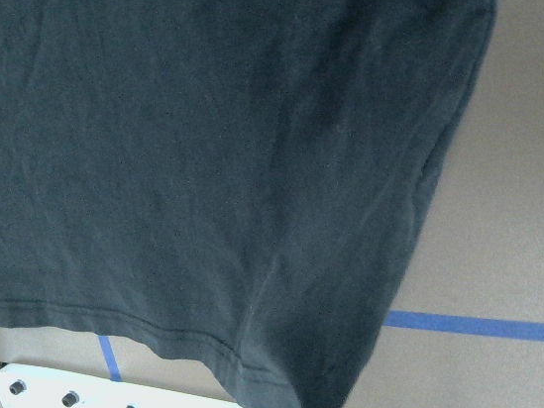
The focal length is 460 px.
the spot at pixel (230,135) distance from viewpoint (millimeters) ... 243
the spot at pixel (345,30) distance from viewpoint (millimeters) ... 206
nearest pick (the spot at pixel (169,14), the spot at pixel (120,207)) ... spot at pixel (169,14)
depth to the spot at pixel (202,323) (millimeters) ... 297
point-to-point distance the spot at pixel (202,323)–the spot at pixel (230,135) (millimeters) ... 128
